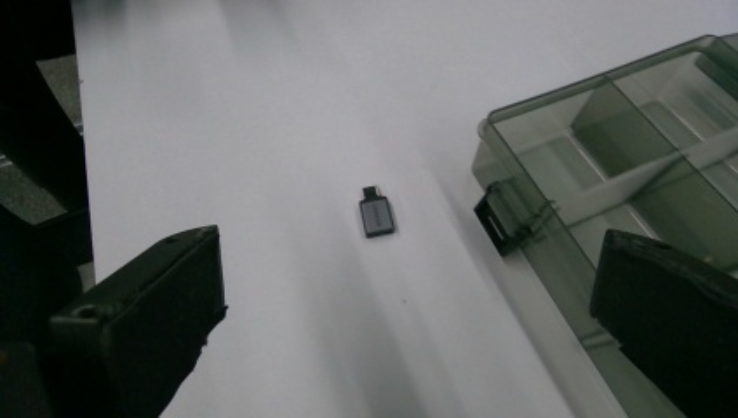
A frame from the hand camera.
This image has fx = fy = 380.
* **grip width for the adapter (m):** 0.015
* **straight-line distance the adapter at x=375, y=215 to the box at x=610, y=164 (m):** 0.122
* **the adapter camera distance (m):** 0.184
